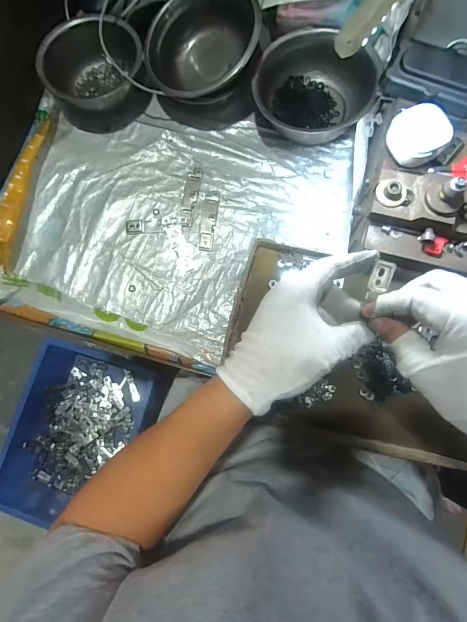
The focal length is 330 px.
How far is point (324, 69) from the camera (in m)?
0.432
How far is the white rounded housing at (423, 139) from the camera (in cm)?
34.4
